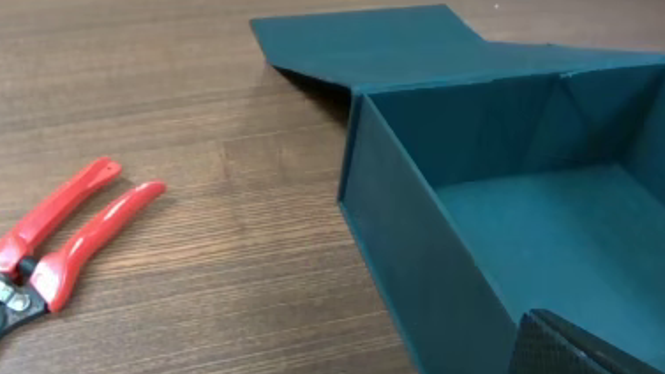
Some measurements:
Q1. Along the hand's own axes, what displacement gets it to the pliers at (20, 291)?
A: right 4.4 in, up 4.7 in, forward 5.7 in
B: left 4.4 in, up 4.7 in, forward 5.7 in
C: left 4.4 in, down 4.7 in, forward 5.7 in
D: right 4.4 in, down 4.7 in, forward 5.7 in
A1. C: left 4.4 in, down 4.7 in, forward 5.7 in

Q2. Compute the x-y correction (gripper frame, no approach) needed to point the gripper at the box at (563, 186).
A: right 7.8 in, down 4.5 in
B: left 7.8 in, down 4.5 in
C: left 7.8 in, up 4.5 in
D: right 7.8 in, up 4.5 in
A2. A: right 7.8 in, down 4.5 in

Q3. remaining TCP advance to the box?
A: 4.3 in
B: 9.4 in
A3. B: 9.4 in

